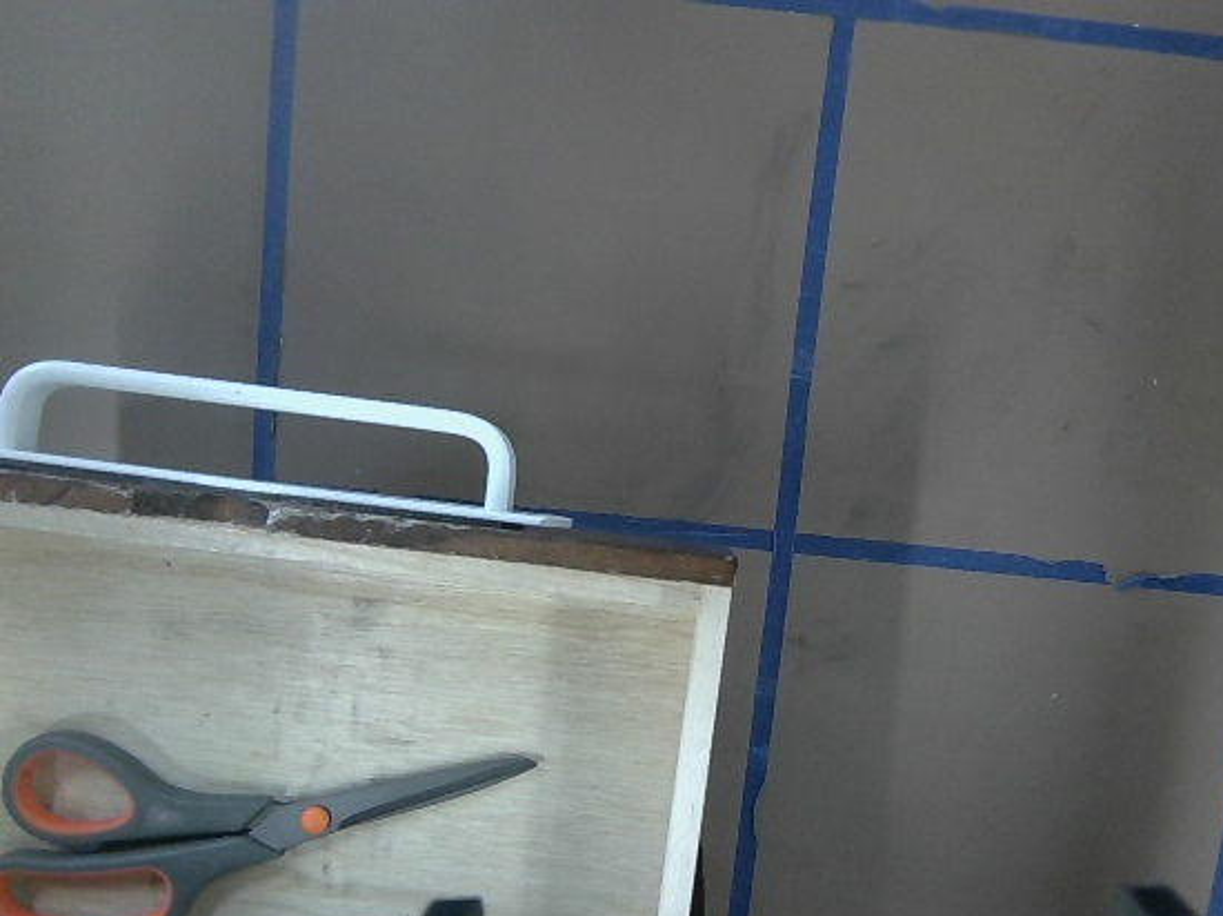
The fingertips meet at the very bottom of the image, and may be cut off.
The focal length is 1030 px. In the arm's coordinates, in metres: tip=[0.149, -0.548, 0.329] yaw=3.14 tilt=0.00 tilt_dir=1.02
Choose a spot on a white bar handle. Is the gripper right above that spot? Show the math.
White bar handle: at (32, 383)
Spot straight below the gripper: (745, 589)
Offset right in the image: about -0.233 m
Offset up in the image: about 0.096 m
Image right, in the arm's axes = (cos(yaw), sin(yaw)) = (cos(3.14), sin(3.14)) = (-1.000, 0.002)
Image up, in the arm's axes = (-sin(yaw), cos(yaw)) = (-0.002, -1.000)
Move = offset right * image right + offset up * image up = -0.233 * (-1.000, 0.002) + 0.096 * (-0.002, -1.000) = (0.233, -0.096) m
Target = tip + move = (0.149, -0.548) + (0.233, -0.096) = (0.382, -0.644) m
Distance to move = sqrt(0.233^2 + (-0.096)^2) = 0.252 m
Lined up (within 0.02 m)? 0.252 >= 0.02, so no
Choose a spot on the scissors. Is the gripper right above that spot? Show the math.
Scissors: at (170, 839)
Spot straight below the gripper: (745, 589)
Offset right in the image: about -0.212 m
Offset up in the image: about -0.067 m
Image right, in the arm's axes = (cos(yaw), sin(yaw)) = (cos(3.14), sin(3.14)) = (-1.000, 0.002)
Image up, in the arm's axes = (-sin(yaw), cos(yaw)) = (-0.002, -1.000)
Move = offset right * image right + offset up * image up = -0.212 * (-1.000, 0.002) + (-0.067) * (-0.002, -1.000) = (0.212, 0.067) m
Target = tip + move = (0.149, -0.548) + (0.212, 0.067) = (0.361, -0.481) m
Distance to move = sqrt(0.212^2 + 0.067^2) = 0.222 m
Lined up (within 0.02 m)? 0.222 >= 0.02, so no
